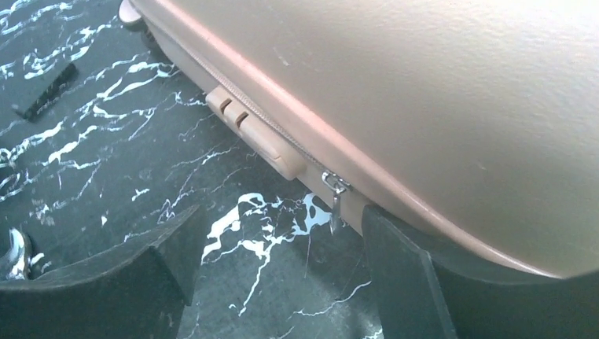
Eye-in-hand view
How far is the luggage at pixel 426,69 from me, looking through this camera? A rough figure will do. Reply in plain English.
The luggage at pixel 426,69 has a depth from the camera of 9 centimetres.

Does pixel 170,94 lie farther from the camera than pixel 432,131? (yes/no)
Yes.

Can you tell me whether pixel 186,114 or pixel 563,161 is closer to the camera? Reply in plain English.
In the depth comparison of pixel 186,114 and pixel 563,161, the closer one is pixel 563,161.

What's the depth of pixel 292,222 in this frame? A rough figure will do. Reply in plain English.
Along the camera's viewing axis, pixel 292,222 is 26 centimetres out.

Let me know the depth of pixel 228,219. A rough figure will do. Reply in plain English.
In camera coordinates, pixel 228,219 has a depth of 26 centimetres.

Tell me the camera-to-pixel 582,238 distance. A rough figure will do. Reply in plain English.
Pixel 582,238 sits 9 centimetres from the camera.

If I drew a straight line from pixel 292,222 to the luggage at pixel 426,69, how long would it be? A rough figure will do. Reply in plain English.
Measured in 3D, the distance from pixel 292,222 to the luggage at pixel 426,69 is 18 centimetres.

